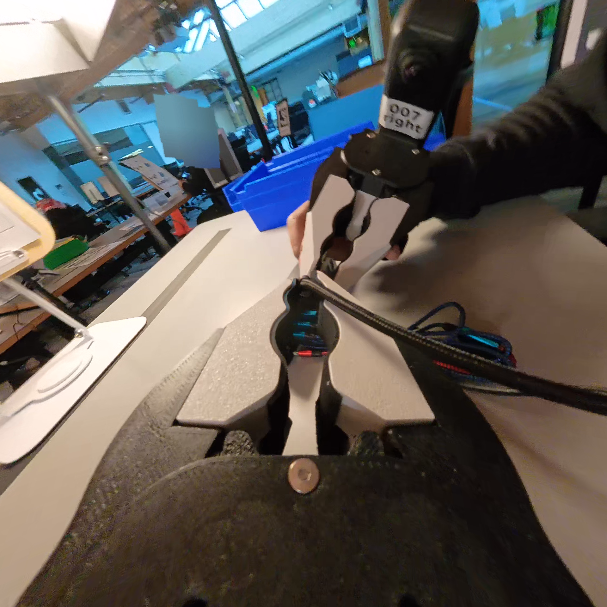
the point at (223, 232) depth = 66.7 centimetres
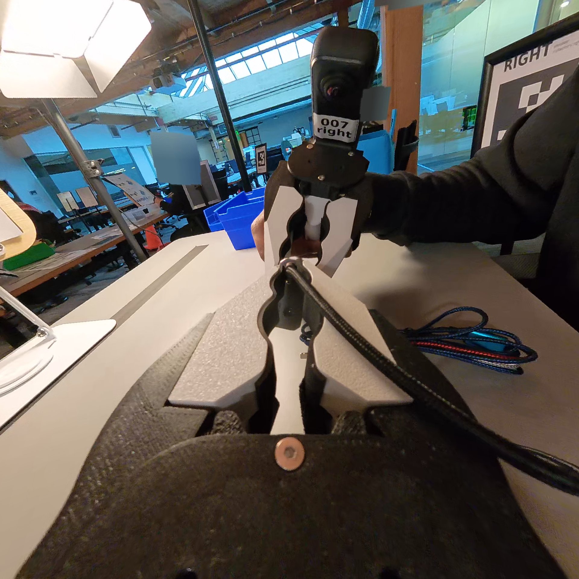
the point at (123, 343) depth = 36.1 centimetres
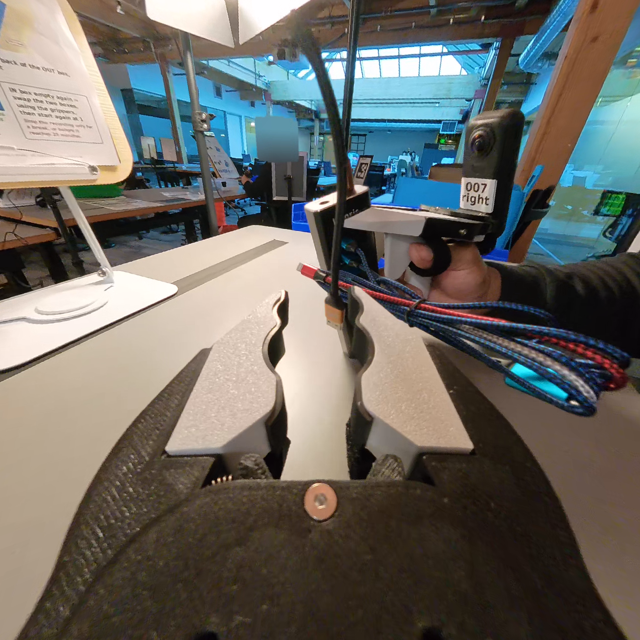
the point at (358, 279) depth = 18.5 centimetres
